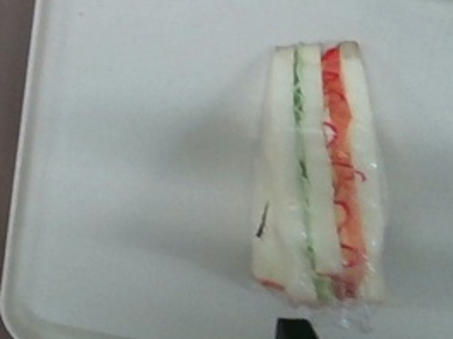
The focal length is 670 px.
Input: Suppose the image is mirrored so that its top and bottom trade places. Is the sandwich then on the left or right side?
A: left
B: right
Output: B
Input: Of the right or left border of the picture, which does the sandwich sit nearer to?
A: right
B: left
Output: A
